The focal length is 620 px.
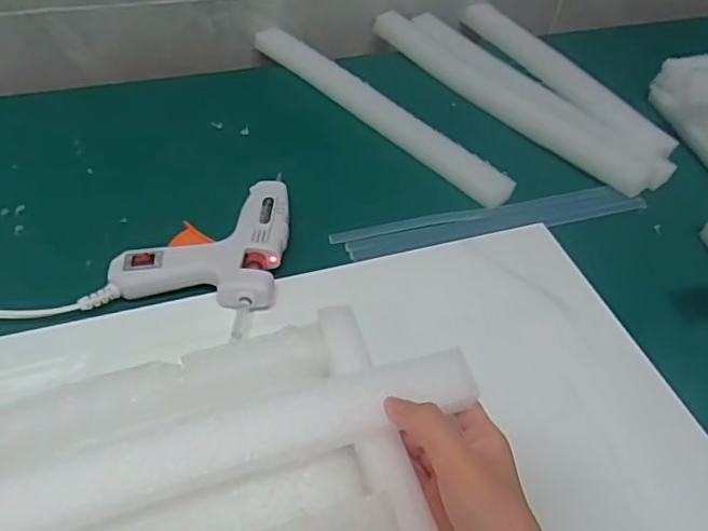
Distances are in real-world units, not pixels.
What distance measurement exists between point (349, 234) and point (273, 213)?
64 mm

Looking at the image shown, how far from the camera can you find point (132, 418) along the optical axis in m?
0.298

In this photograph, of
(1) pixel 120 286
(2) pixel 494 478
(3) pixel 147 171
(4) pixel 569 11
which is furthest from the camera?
(4) pixel 569 11

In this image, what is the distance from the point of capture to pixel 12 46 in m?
0.579

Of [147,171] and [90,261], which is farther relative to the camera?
[147,171]

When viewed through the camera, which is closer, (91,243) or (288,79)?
(91,243)

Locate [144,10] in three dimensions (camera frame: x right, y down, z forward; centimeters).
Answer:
(-20.4, -24.8, 59.7)

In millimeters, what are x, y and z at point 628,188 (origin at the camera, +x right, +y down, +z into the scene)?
(241, -68, 539)

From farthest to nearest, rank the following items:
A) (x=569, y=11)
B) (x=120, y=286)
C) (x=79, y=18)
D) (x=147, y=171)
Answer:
(x=569, y=11) > (x=79, y=18) > (x=147, y=171) > (x=120, y=286)

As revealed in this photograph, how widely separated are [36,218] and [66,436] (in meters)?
0.230

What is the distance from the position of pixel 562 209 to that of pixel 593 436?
21.3cm

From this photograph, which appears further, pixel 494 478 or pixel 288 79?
pixel 288 79

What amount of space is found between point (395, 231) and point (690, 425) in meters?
0.240

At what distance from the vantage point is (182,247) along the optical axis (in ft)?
1.404

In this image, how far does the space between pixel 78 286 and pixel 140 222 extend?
7.1cm

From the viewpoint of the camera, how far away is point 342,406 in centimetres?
30.6

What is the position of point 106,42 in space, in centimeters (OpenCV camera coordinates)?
(-24.2, -21.8, 60.2)

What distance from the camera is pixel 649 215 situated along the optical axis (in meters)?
0.533

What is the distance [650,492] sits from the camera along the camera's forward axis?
351mm

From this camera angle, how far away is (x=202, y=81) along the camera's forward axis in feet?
1.946

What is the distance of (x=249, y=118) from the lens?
22.19 inches

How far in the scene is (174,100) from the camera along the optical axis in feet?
1.858

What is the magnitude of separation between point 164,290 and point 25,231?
0.129 m
